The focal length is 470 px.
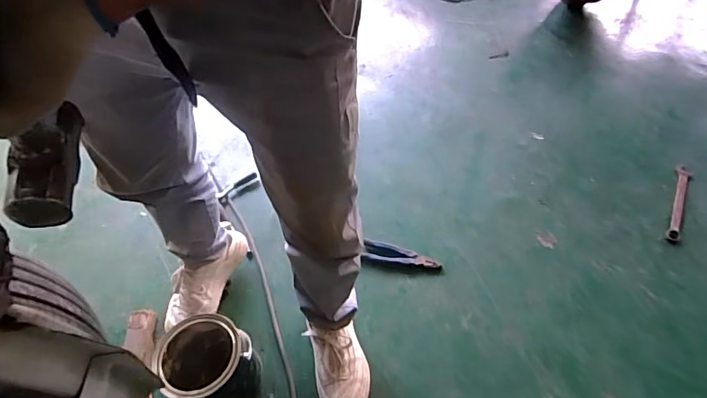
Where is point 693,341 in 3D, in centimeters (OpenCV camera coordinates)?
(72.9, 30.4, 96.2)

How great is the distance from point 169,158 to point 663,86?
142.8 centimetres

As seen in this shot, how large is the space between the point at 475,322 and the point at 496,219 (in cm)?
28.9

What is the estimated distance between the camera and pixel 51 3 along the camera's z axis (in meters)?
0.306

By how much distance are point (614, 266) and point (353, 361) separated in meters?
0.643

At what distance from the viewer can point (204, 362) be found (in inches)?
40.11

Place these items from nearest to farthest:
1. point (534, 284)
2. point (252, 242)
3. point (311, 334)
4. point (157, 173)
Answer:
point (157, 173) < point (311, 334) < point (534, 284) < point (252, 242)

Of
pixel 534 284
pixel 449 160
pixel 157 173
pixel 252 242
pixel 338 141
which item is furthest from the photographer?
pixel 449 160

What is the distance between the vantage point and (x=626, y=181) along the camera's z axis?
119.9 centimetres

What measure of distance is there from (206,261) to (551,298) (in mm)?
764

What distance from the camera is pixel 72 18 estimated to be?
12.23 inches

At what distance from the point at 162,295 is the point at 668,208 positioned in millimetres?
1256

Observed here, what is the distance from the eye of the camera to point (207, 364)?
101.8 centimetres

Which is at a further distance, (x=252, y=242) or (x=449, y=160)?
(x=449, y=160)

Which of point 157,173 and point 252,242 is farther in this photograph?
point 252,242

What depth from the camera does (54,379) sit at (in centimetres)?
42.9

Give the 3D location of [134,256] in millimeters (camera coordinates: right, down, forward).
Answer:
(-536, 142, 1200)

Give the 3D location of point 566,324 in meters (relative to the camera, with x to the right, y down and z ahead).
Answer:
(0.464, 0.271, 0.993)

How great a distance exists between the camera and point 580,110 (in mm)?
1359

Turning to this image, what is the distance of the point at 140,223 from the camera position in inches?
48.89

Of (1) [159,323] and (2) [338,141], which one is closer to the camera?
(2) [338,141]

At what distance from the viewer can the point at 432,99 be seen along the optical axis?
1.504m

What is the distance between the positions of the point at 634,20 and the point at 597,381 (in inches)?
53.00
